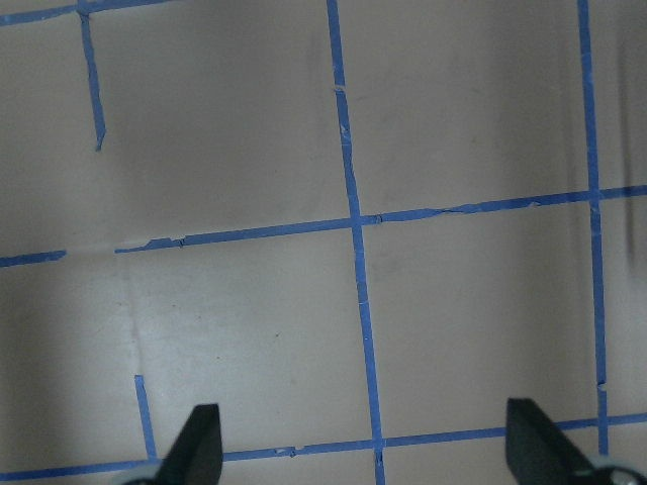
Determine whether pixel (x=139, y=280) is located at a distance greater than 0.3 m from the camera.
Yes.
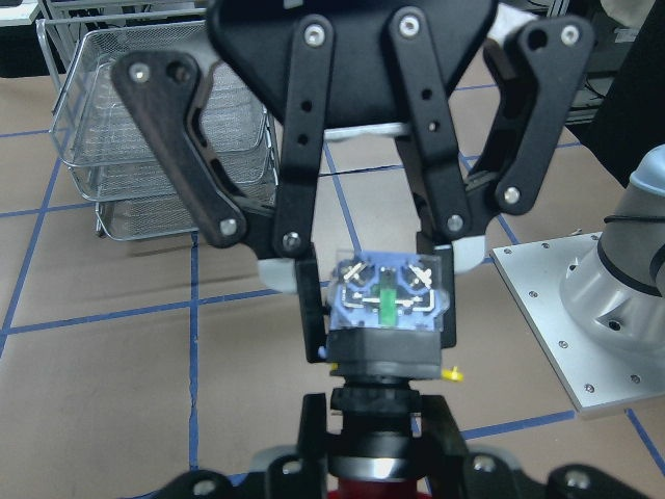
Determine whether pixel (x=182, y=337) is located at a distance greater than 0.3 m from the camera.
Yes.
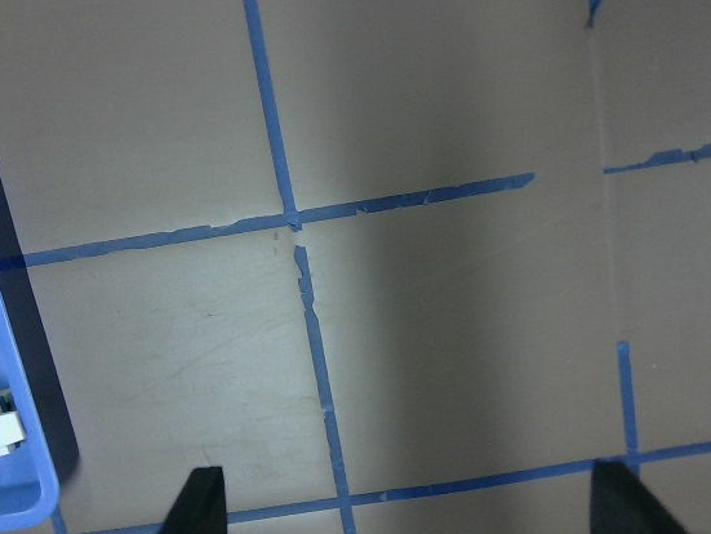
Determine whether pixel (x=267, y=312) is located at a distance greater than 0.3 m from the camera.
Yes.
